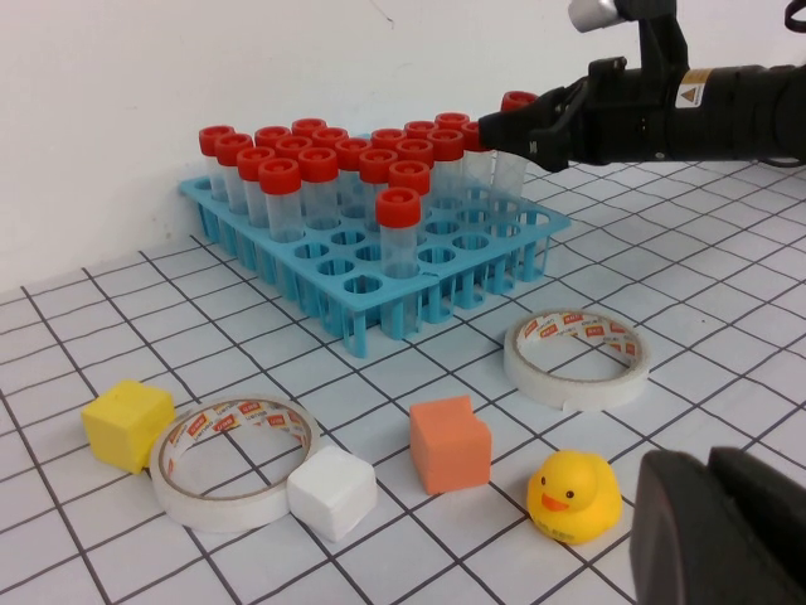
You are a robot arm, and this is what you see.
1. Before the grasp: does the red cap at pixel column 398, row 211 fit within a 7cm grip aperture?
yes
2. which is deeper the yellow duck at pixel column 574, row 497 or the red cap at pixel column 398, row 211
The red cap is more distant.
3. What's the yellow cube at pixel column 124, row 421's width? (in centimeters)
About 4.0cm.
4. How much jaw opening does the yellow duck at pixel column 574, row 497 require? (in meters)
About 0.046m across.
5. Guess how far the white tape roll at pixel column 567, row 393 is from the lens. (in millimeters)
Estimated at 475mm.
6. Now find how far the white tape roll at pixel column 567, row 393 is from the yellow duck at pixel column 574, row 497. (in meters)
Roughly 0.112m.
